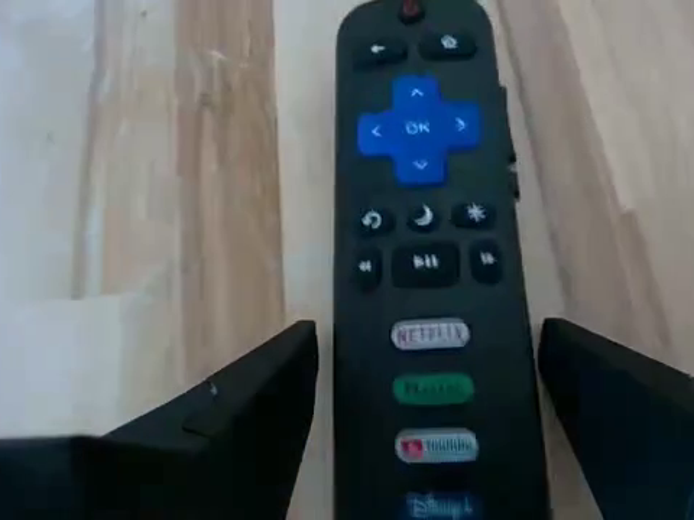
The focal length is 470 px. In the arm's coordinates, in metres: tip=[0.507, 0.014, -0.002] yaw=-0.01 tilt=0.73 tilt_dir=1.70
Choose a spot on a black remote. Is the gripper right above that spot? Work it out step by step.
Black remote: at (431, 260)
Going straight down, the gripper lands at: (436, 341)
Gap right in the picture ≈ 0.000 m
Gap up in the picture ≈ 0.012 m
Picture right, in the arm's axes = (cos(yaw), sin(yaw)) = (cos(-0.01), sin(-0.01)) = (1.000, -0.010)
Picture up, in the arm's axes = (-sin(yaw), cos(yaw)) = (0.010, 1.000)
Move = gap right · picture right + gap up · picture up = 0.000 · (1.000, -0.010) + 0.012 · (0.010, 1.000) = (0.000, 0.012) m
New position = tip + move = (0.507, 0.014) + (0.000, 0.012) = (0.507, 0.026) m
Distance to move = √(0.000² + 0.012²) = 0.012 m
Lined up (within 0.02 m)? 0.012 < 0.02, so yes
